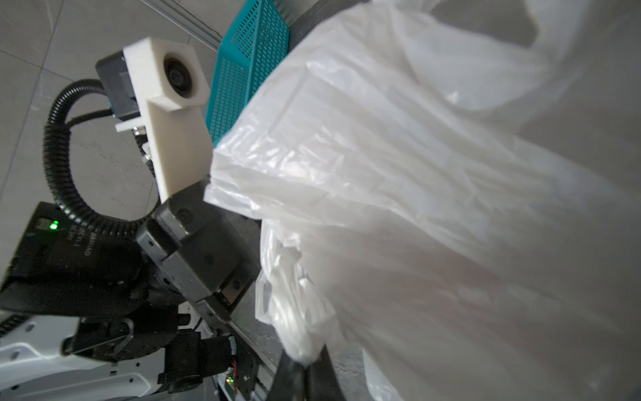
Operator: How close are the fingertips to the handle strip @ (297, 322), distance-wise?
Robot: 0.025 metres
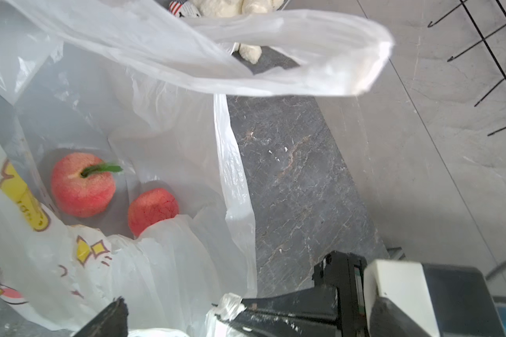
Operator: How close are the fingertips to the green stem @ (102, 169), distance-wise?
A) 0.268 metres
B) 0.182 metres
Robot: A)
